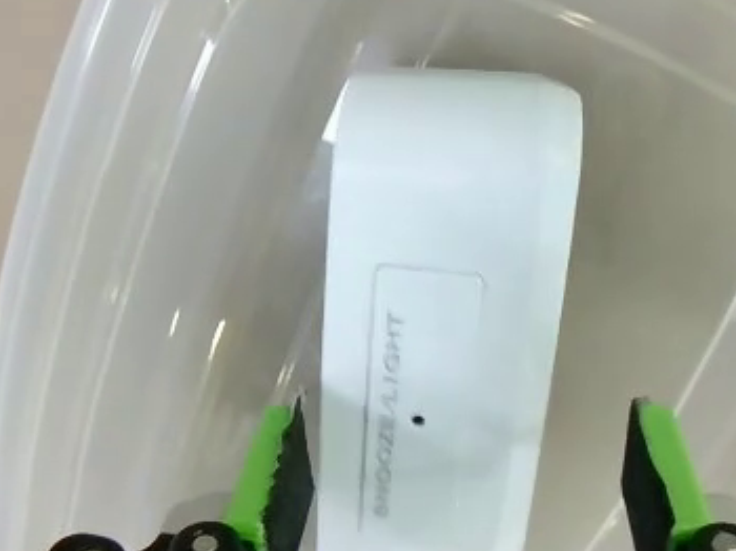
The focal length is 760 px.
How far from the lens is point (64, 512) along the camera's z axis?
0.172m

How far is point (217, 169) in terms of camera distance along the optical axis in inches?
8.75

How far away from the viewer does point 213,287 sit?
0.233 m

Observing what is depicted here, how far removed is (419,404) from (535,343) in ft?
0.088

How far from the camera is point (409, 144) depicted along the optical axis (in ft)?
0.466

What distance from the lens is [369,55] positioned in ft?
0.667

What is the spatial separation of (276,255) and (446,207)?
0.304 feet

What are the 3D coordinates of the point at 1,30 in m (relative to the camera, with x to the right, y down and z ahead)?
(-0.119, -0.076, 0.217)

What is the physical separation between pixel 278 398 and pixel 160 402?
1.67 inches

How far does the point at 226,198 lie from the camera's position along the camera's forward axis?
224mm

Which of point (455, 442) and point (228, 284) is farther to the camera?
point (228, 284)

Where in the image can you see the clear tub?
(91, 247)

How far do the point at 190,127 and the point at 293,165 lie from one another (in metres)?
0.067

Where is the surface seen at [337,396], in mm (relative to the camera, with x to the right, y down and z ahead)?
(-6, 25, 158)

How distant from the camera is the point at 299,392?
239 mm

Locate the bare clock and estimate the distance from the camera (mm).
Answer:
[436, 354], 152 mm

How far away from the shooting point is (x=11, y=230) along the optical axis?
238 mm

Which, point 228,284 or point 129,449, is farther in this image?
point 129,449

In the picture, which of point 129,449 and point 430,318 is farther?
point 129,449
